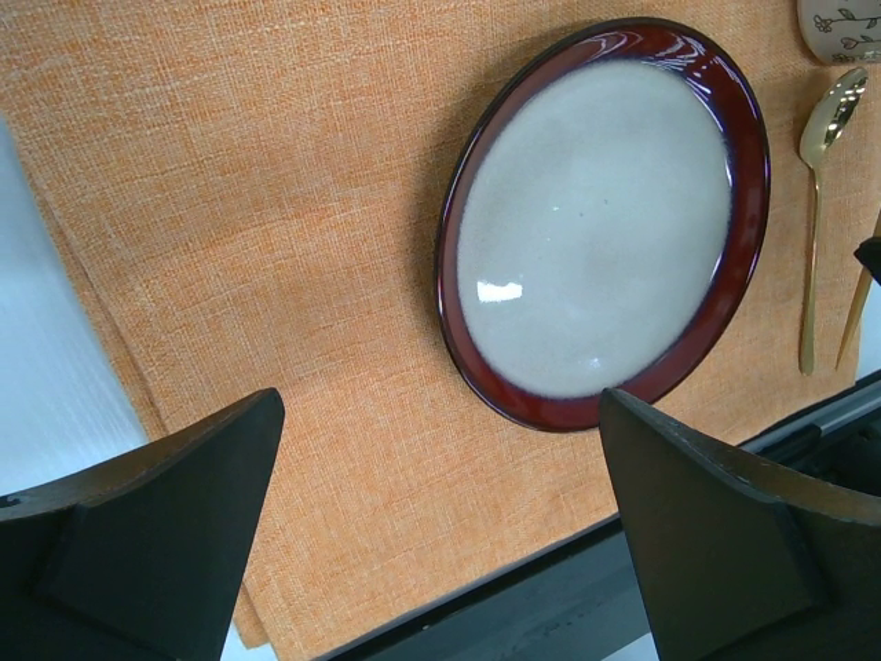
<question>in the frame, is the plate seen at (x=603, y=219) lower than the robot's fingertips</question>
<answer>No.</answer>
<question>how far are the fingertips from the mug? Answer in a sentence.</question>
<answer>The Euclidean distance from the gripper fingertips to the mug is 290 mm.</answer>
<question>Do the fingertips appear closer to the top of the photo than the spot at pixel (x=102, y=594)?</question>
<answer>Yes.</answer>
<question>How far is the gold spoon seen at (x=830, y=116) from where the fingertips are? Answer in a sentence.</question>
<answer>Distance from the claw tips to the gold spoon seen at (x=830, y=116) is estimated at 304 mm.</answer>
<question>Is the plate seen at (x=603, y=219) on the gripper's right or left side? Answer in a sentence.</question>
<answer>In the photo, the plate is found to the right of the gripper.</answer>
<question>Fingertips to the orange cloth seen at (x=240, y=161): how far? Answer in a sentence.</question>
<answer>Measured at the fingertips, my distance to the orange cloth is 120 mm.</answer>
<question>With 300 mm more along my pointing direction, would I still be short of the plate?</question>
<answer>No.</answer>
